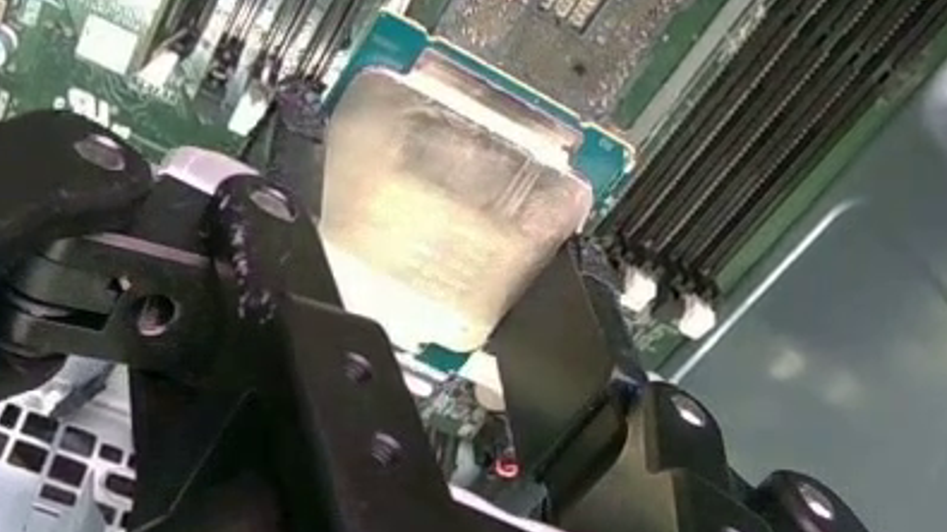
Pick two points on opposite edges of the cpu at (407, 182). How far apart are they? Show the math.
True span ≈ 4.0 cm
Edges: (328, 137), (546, 262)
Apparent span = √((546 - 328)² + (262 - 137)²) = 251 px
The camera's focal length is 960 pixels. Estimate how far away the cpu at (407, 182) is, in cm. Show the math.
Distance = focal length × true span / apparent span = 960 × 4.0 / 251 = 15.3 cm
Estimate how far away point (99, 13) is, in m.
0.232
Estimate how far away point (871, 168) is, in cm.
24.5
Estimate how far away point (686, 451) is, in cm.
11.1
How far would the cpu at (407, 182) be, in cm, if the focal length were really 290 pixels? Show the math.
Distance = focal length × true span / apparent span = 290 × 4.0 / 251 = 4.6 cm
